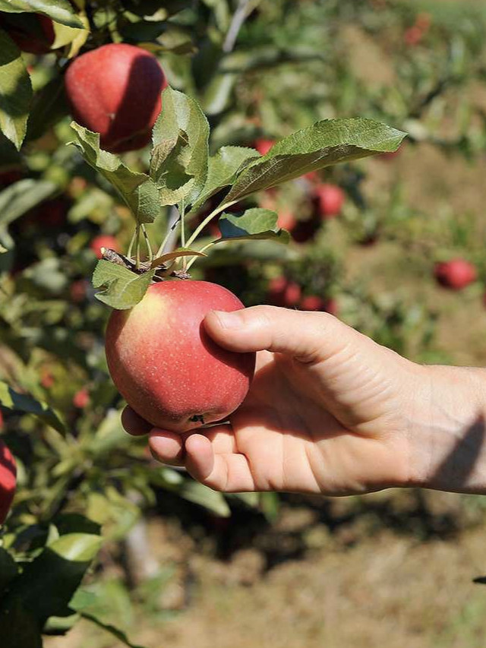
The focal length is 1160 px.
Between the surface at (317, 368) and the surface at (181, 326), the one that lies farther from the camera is the surface at (317, 368).
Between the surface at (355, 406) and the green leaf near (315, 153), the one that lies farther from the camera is the surface at (355, 406).
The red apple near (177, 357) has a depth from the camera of 595 mm.
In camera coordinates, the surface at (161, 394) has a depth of 599 mm.
